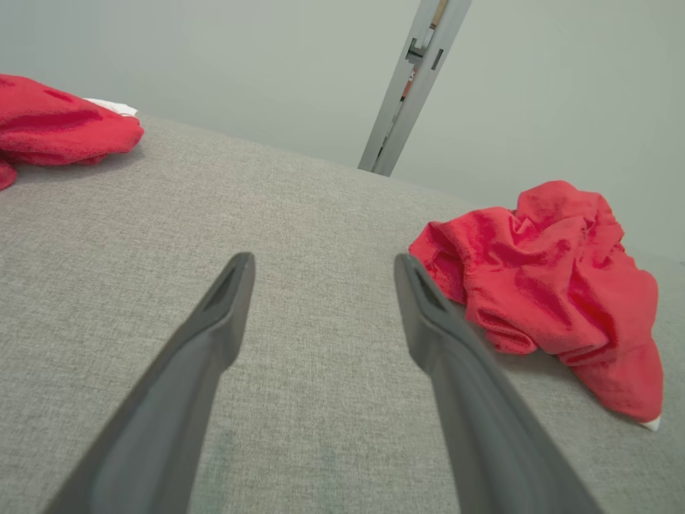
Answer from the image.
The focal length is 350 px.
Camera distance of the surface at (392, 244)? The depth is 0.299 meters.
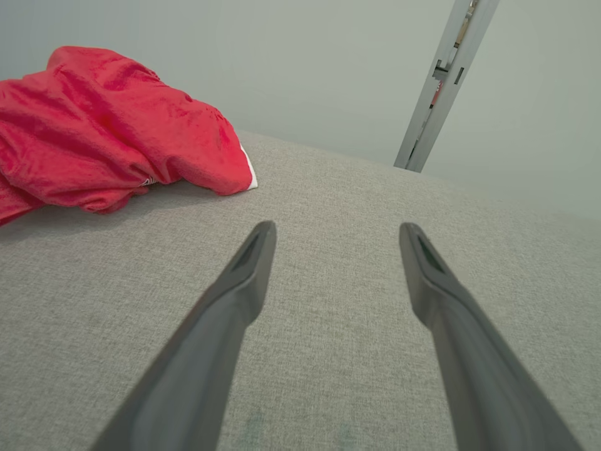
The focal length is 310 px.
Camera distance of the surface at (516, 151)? The depth is 0.683 meters.
